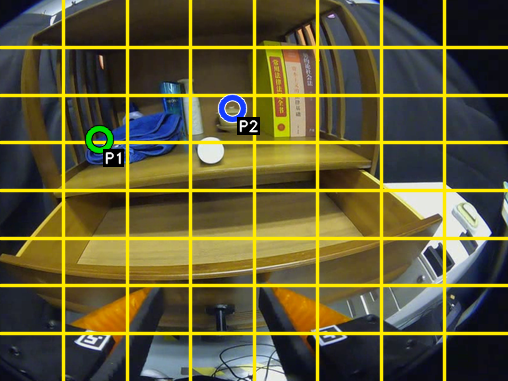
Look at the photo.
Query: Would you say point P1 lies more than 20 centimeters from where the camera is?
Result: Yes.
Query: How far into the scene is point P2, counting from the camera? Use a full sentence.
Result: Point P2 appears at a camera distance of 56.4 centimeters.
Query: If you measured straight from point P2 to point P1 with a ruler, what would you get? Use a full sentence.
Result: The vector from point P2 to point P1 has a length of 37.5 centimeters.
